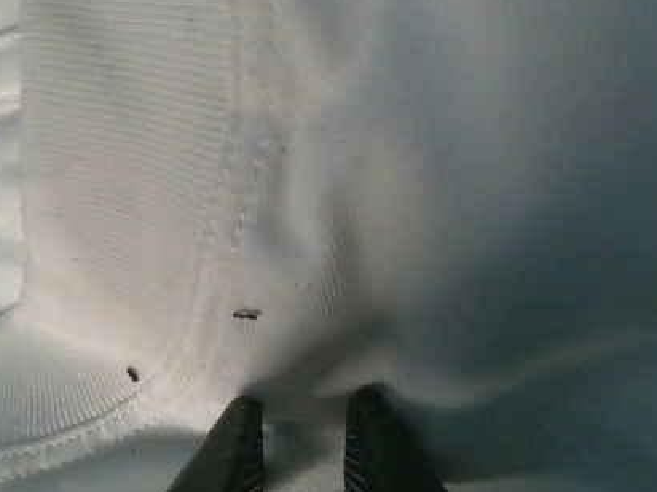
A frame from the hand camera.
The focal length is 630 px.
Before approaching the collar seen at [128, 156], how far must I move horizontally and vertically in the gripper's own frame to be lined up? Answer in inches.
0.9 in to the left, then 1.7 in up

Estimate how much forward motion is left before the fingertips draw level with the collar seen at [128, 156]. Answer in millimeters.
About 5 mm

